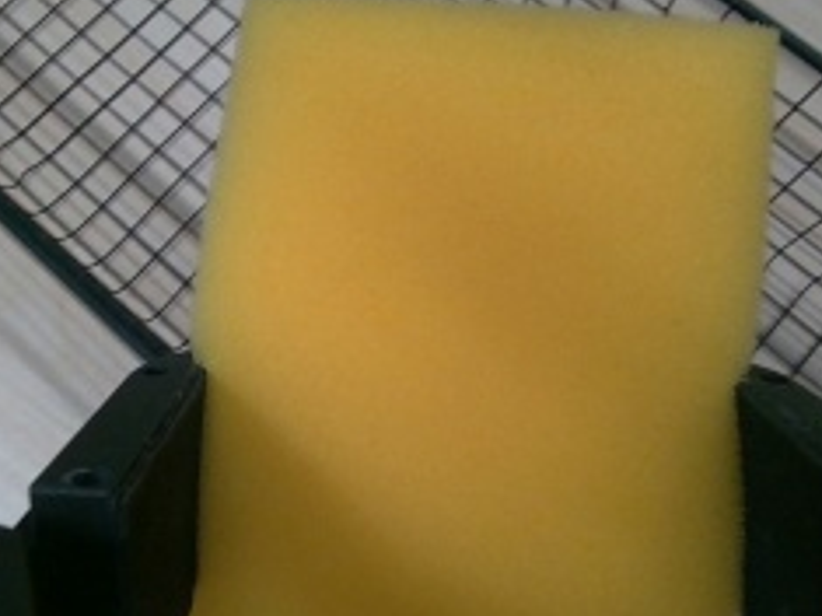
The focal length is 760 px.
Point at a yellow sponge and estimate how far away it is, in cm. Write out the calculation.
Location: (477, 281)
Opposite edges: (212, 376), (728, 406)
Apparent size = √((728 − 212)² + (406 − 376)²) = 517 px
Real size ≈ 5.6 cm
Depth = focal length × real size ÷ apparent size = 760 × 5.6 ÷ 517 = 8.2 cm
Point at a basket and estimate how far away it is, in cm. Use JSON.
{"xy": [36, 36], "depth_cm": 25.6}
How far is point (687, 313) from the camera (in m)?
0.080
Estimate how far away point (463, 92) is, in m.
0.084
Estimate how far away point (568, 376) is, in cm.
8.1
